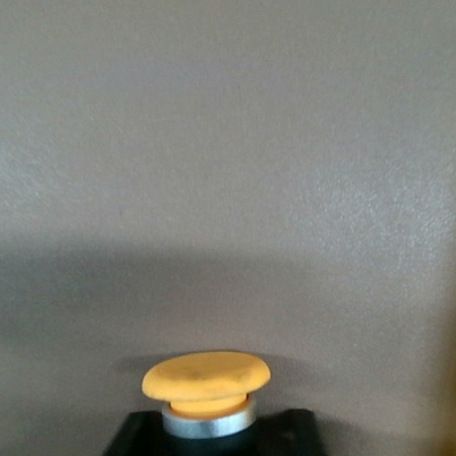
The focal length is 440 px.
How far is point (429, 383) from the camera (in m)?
0.150
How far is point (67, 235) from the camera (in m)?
0.151
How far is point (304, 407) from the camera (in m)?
0.151
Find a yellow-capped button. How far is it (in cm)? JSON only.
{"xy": [204, 385], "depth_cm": 12.0}
